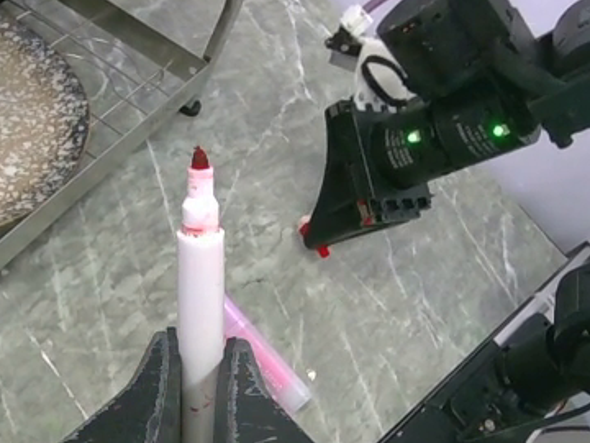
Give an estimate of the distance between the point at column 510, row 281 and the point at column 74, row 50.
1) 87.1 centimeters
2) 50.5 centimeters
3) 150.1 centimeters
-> 2
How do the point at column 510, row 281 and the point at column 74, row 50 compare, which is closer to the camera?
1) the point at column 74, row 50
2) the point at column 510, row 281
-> 1
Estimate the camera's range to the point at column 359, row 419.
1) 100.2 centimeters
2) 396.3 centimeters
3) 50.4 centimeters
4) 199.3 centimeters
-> 3
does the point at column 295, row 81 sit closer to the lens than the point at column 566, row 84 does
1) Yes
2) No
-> 2
